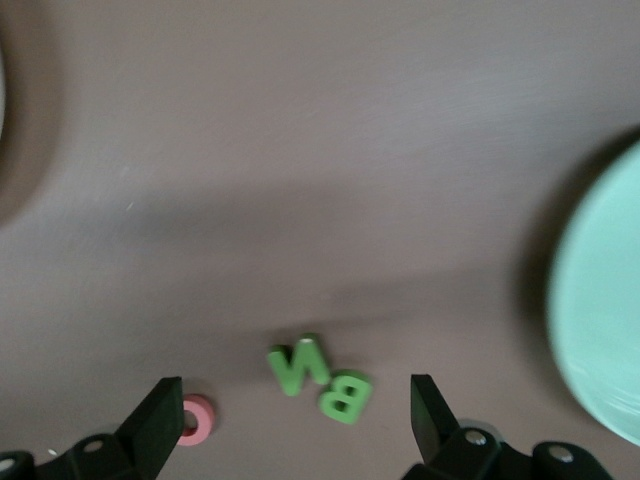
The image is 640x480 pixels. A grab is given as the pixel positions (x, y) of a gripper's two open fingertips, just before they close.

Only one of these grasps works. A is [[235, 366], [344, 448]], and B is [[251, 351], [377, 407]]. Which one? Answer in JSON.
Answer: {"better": "B", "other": "misses"}

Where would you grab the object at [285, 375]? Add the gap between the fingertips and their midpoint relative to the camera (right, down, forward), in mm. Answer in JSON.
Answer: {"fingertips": [[261, 335], [372, 419]], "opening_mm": 89, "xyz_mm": [-3, 85, 240]}

